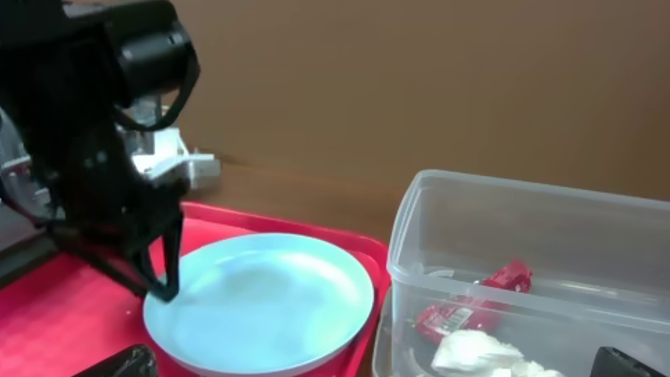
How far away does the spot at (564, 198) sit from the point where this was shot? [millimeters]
387
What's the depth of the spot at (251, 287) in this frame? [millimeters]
412
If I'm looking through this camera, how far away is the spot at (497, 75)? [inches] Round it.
21
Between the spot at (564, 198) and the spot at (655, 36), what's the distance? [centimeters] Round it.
24
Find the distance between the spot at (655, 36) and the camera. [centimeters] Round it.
47
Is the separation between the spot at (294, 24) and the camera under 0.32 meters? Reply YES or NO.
NO
